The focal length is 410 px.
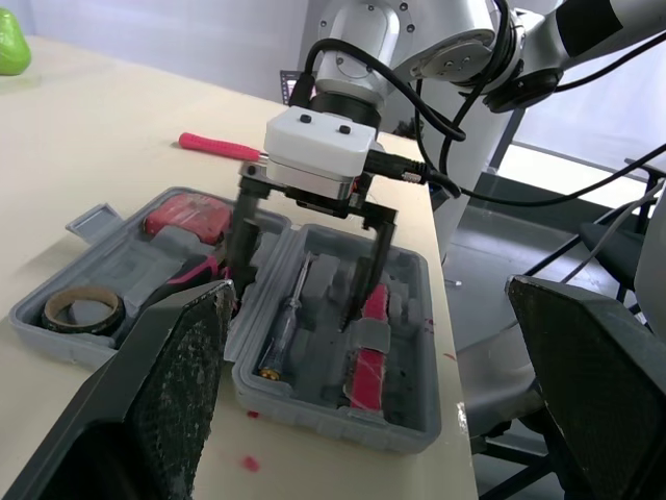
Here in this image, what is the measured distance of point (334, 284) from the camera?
12.18 inches

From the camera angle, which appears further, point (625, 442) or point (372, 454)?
point (372, 454)

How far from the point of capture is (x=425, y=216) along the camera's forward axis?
0.479 meters

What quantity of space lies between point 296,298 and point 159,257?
104mm

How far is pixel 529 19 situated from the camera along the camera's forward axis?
0.309 m

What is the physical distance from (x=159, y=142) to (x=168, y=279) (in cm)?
29.7

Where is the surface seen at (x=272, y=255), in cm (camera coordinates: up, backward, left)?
(-0.4, -31.7, 5.1)

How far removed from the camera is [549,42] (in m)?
0.301

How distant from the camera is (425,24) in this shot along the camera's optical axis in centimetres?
23.3

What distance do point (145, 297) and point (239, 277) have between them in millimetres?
60

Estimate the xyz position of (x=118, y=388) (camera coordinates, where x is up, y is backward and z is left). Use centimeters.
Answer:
(-2.0, -5.8, 3.2)

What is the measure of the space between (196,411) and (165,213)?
0.281 m

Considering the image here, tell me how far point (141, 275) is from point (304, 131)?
0.166 metres

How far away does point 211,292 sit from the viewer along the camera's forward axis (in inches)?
3.54

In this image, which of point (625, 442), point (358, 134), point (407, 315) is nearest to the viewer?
point (625, 442)

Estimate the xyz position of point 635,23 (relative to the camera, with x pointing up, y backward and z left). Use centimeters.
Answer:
(15.6, -28.1, -20.5)

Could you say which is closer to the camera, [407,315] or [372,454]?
[372,454]

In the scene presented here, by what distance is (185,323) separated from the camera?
7.3cm

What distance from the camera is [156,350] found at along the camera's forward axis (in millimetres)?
64

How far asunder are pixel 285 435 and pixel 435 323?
152 mm

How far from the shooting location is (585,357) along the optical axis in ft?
0.236

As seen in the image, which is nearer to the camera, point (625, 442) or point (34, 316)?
point (625, 442)

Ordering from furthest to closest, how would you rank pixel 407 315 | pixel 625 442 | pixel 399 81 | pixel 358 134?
pixel 407 315 → pixel 399 81 → pixel 358 134 → pixel 625 442
